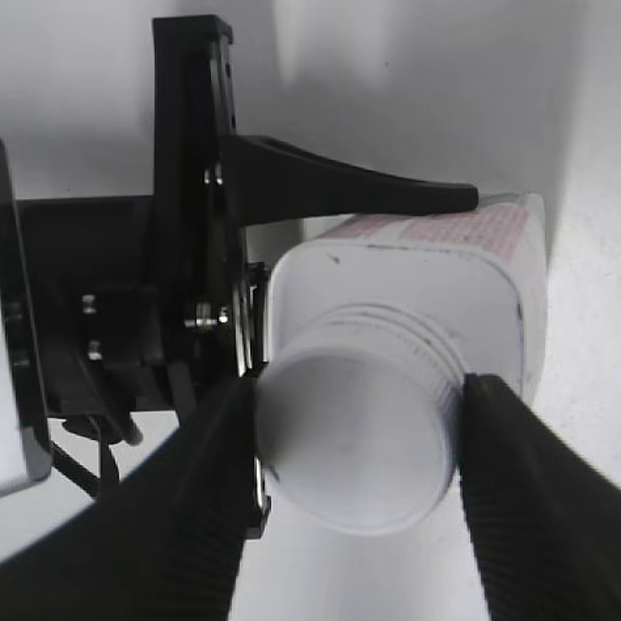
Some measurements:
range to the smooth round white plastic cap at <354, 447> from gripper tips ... 0.5 cm
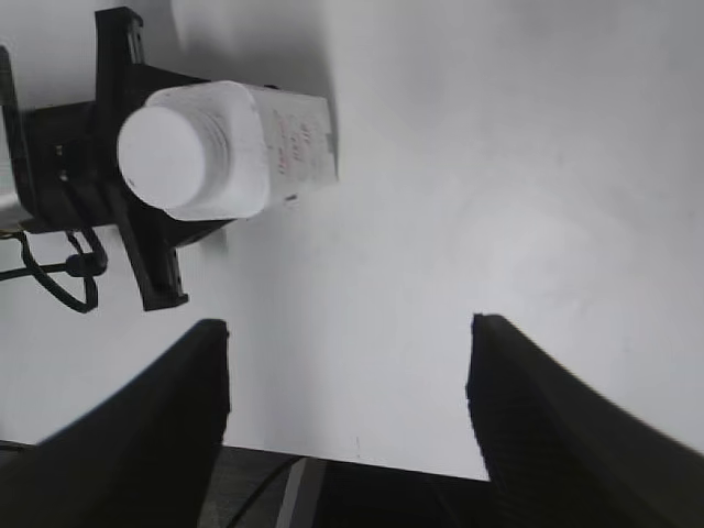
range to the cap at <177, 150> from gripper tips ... 12.3 cm
